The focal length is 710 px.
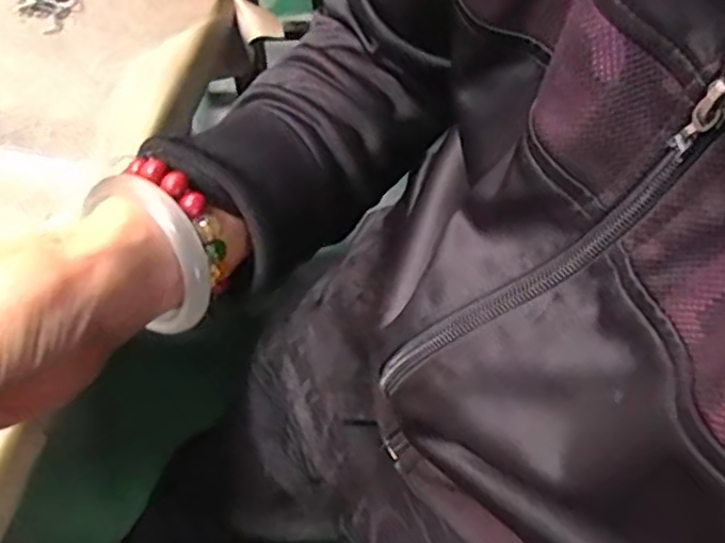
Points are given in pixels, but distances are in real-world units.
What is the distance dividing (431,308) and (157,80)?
1.086ft

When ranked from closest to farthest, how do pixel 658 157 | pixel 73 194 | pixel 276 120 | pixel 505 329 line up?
pixel 658 157, pixel 505 329, pixel 276 120, pixel 73 194

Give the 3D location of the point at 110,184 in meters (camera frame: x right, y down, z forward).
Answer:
(-0.093, -0.033, 0.266)

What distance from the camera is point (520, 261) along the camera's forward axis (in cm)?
24.1

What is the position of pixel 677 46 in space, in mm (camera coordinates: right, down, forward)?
(85, -61, 183)

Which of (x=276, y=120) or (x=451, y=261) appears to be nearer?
(x=451, y=261)

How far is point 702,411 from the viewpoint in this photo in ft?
0.578

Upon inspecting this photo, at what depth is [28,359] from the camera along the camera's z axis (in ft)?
0.701

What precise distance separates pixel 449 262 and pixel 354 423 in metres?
0.210

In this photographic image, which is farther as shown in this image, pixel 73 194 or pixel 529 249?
pixel 73 194

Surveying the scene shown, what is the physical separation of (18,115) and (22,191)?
0.170 feet

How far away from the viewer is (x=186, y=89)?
1.707ft

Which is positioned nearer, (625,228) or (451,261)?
(625,228)

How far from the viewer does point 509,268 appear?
0.797 ft

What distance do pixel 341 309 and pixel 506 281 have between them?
22.9 cm

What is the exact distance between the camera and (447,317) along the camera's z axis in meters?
0.252

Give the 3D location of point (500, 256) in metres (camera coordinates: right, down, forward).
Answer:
(0.048, -0.006, 0.247)

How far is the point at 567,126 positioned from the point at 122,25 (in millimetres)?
412

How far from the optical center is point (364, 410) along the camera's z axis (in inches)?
16.93

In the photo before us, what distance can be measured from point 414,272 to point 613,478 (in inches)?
4.79

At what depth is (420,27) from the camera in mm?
303

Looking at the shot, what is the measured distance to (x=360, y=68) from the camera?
331 millimetres

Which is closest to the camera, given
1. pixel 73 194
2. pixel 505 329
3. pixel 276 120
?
pixel 505 329
